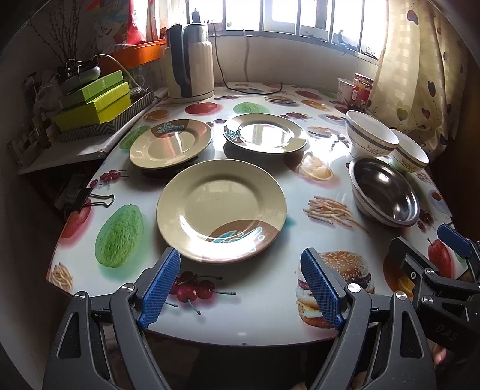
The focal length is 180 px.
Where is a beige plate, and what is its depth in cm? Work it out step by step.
Location: (220, 210)
Opposite edges: (157, 211), (286, 211)
Size in the image = 286 - 157 = 129 px
True size ≈ 14.7 cm
Depth = focal length · true size / size in the image = 180 · 14.7 / 129 = 20.5 cm
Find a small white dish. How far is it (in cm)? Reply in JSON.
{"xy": [372, 140], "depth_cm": 22.0}
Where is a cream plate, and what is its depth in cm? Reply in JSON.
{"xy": [265, 133], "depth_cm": 31.9}
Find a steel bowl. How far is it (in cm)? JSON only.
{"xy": [384, 195], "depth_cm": 22.4}
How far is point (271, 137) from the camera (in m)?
0.312
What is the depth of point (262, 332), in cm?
12.9
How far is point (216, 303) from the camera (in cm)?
14.8
